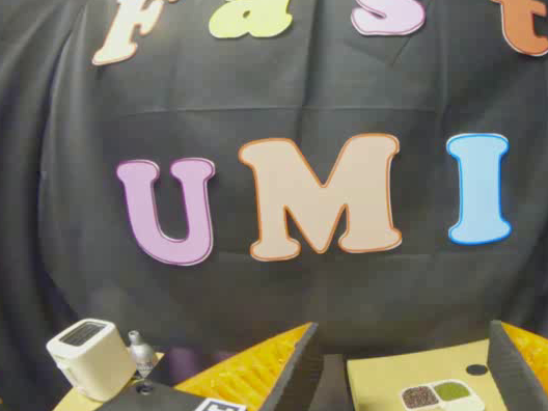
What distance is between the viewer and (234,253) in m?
0.828

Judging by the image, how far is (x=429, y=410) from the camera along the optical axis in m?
0.519

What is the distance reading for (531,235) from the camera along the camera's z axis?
699mm

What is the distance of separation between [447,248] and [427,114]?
15.13 inches

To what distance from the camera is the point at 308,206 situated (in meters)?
0.773

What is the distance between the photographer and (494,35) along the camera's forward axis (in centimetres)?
66.6

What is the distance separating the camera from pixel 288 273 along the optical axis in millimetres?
812

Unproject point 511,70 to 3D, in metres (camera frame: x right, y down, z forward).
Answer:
(0.593, -0.427, 0.672)

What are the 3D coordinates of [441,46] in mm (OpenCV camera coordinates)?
(387, -472, 696)

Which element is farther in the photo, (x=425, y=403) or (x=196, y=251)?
(x=196, y=251)

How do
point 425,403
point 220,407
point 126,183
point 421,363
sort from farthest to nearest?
1. point 126,183
2. point 421,363
3. point 425,403
4. point 220,407

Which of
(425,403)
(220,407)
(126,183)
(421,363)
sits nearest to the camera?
(220,407)

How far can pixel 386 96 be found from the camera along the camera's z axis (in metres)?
0.728

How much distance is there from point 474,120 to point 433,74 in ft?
0.567

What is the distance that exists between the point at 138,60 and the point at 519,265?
1.247 metres

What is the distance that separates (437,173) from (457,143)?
0.327 feet

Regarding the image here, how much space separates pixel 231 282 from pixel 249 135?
40.6cm

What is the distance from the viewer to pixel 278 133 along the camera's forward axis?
77.4cm

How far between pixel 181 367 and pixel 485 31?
119.1 cm

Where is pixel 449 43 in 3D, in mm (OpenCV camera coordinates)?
(410, -486, 691)

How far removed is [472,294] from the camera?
0.745 meters

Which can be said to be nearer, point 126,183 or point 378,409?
point 378,409

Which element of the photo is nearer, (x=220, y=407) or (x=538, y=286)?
(x=220, y=407)
